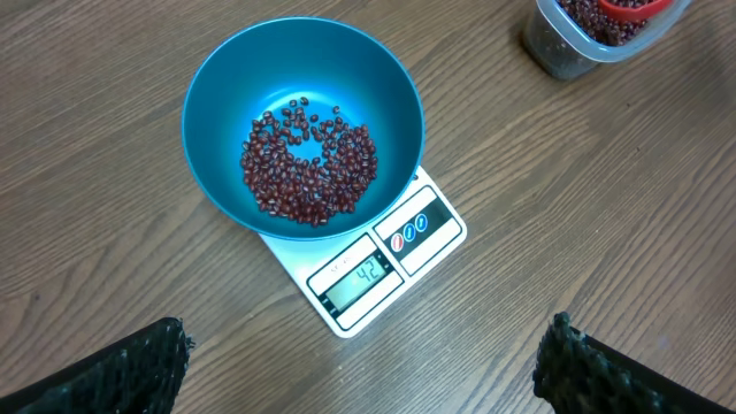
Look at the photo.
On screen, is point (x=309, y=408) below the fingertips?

yes

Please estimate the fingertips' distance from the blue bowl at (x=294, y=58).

about 268 millimetres

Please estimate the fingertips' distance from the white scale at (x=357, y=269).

about 228 millimetres

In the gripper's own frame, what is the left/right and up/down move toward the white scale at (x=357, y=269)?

11 millimetres to the left / 117 millimetres down

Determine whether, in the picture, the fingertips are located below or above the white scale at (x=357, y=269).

below

